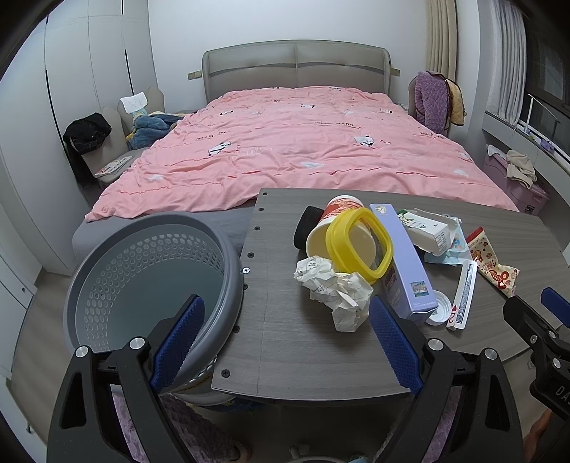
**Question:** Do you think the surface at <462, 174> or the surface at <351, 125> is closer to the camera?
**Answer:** the surface at <462, 174>

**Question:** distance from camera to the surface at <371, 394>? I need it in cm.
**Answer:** 14.2 cm

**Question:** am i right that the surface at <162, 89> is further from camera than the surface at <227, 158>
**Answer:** yes

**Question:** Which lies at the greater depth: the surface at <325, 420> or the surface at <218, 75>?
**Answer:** the surface at <218, 75>

